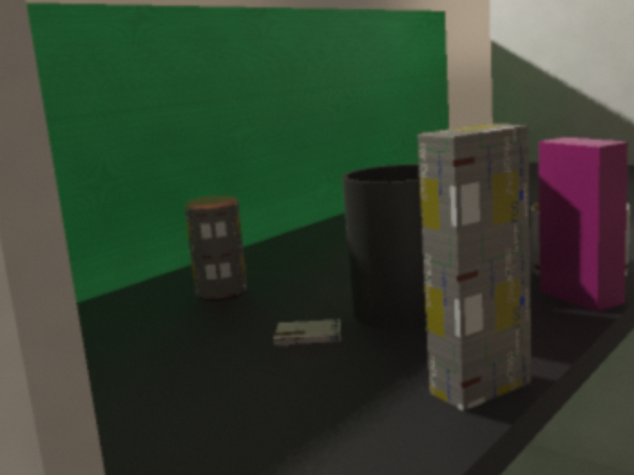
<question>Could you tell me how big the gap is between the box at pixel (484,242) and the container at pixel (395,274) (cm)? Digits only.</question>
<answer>12</answer>
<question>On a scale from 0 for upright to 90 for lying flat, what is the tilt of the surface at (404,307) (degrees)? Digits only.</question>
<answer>1</answer>
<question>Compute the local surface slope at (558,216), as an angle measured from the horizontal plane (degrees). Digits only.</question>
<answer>90</answer>
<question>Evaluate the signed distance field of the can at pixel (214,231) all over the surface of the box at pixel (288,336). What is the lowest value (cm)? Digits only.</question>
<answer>14</answer>
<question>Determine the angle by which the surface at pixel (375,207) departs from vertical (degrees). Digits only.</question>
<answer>0</answer>
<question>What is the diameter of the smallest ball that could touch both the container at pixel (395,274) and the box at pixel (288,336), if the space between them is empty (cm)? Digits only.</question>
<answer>2</answer>
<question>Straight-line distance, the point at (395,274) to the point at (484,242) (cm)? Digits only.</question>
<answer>19</answer>
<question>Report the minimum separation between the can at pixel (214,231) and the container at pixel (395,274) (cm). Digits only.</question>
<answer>16</answer>
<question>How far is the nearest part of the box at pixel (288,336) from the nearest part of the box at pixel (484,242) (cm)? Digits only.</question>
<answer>15</answer>
